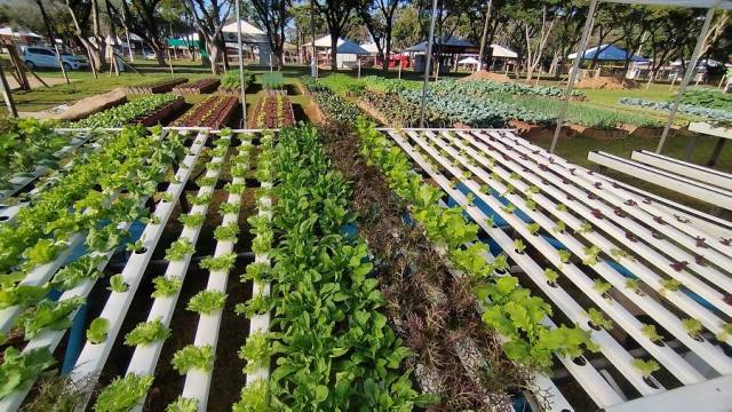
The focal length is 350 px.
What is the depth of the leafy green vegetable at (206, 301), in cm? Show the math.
Edge pixels: (188, 301), (225, 302)
Real size: about 20.2 cm
Size in the image = sqrt((225 - 188)^2 + (302 - 301)^2) = 37 px
Distance from the camera = focal length * real size / size in the image = 350 * 20.2 / 37 = 191.1 cm
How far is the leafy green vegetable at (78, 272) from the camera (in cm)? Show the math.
Edge pixels: (50, 283), (106, 259)
Real size: about 33.9 cm
Size in the image = sqrt((106 - 50)^2 + (283 - 259)^2) = 61 px
Distance from the camera = focal length * real size / size in the image = 350 * 33.9 / 61 = 194.5 cm
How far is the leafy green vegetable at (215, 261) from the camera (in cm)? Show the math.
Edge pixels: (199, 265), (236, 260)
Real size: about 23.7 cm
Size in the image = sqrt((236 - 199)^2 + (265 - 260)^2) = 37 px
Distance from the camera = focal length * real size / size in the image = 350 * 23.7 / 37 = 224.2 cm
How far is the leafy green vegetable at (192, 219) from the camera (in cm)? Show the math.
Edge pixels: (178, 220), (205, 217)
Real size: about 20.4 cm
Size in the image = sqrt((205 - 178)^2 + (220 - 217)^2) = 27 px
Distance from the camera = focal length * real size / size in the image = 350 * 20.4 / 27 = 264.4 cm
